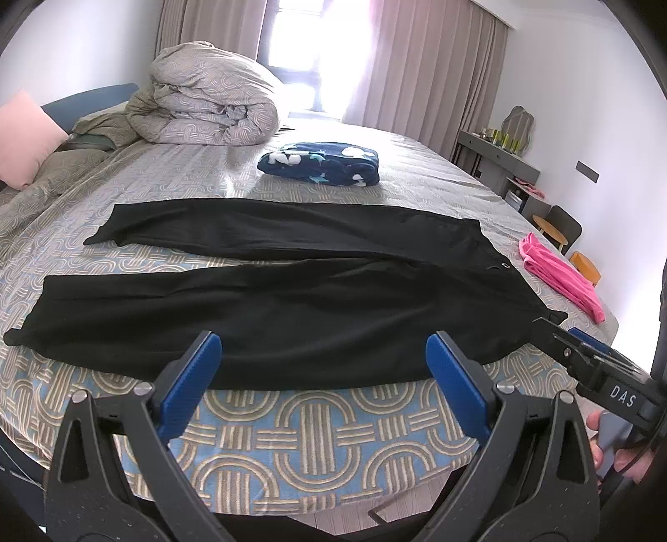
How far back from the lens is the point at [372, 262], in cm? 34.8 cm
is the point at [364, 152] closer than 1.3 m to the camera Yes
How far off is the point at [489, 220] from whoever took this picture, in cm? 62.7 cm
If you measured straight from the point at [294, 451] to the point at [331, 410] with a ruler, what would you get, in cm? 4.8 cm
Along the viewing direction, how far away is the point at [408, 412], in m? 0.191 m
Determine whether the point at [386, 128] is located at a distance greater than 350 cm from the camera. No
